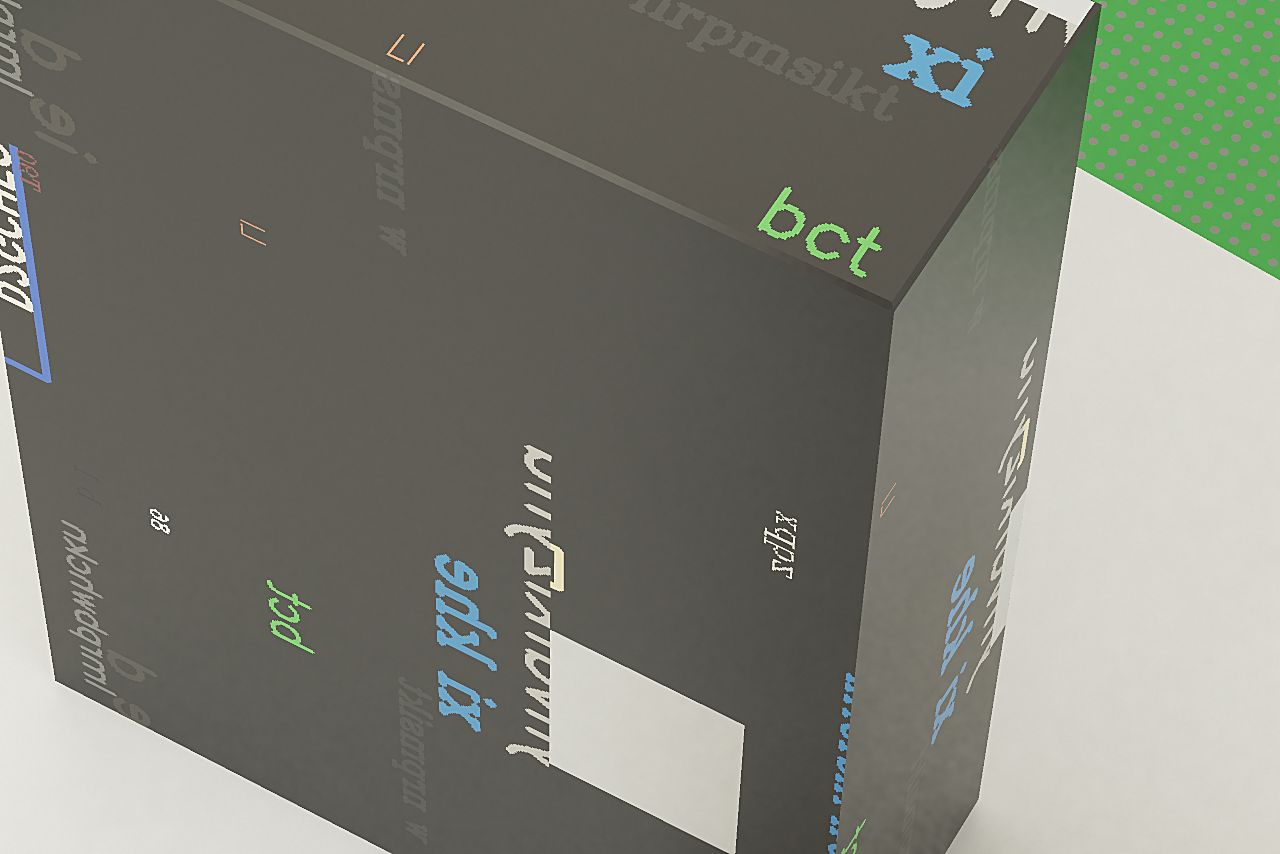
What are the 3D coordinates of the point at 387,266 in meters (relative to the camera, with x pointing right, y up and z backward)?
(-0.036, 0.023, -0.650)

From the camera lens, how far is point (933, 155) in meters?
0.61

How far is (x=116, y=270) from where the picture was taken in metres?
0.69

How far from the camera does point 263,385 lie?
0.69 metres

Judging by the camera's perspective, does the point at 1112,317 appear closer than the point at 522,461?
No

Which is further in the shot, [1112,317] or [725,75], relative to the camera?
[1112,317]

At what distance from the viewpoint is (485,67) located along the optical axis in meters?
0.62

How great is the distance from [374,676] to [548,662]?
44mm

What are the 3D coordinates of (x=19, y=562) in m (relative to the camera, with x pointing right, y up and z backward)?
(-0.110, -0.024, -0.823)

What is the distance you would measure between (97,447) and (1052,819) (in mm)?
181

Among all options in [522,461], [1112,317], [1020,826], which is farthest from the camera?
[1112,317]

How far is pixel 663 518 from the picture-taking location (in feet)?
2.17

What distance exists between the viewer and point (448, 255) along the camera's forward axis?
640 millimetres

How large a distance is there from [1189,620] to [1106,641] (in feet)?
0.05

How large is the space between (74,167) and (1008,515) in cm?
15.5

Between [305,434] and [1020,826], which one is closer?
[305,434]

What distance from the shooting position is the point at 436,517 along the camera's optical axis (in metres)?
0.70

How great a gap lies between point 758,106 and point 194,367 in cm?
12.5

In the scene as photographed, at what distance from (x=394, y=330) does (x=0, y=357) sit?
20.4 cm

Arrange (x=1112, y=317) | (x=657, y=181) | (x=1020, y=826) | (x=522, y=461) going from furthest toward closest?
(x=1112, y=317) → (x=1020, y=826) → (x=522, y=461) → (x=657, y=181)

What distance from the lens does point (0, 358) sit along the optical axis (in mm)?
849

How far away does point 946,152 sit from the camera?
60.9 cm

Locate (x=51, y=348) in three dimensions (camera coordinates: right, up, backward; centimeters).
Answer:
(-9.2, 1.2, -71.9)
